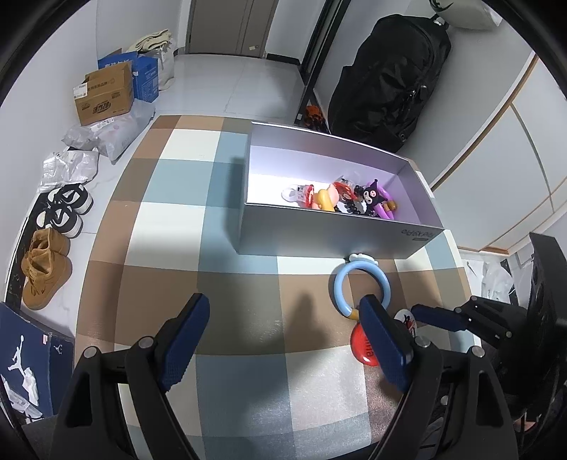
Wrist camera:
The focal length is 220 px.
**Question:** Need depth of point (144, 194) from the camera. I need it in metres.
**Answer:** approx. 0.176 m

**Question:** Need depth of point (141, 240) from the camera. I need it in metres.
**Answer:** approx. 0.155 m

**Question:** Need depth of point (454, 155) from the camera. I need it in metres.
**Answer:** approx. 0.333 m

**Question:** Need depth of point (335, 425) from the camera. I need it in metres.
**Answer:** approx. 0.119 m

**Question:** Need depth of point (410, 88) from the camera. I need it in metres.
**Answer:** approx. 0.320 m

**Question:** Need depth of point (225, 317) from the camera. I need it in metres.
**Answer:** approx. 0.147 m

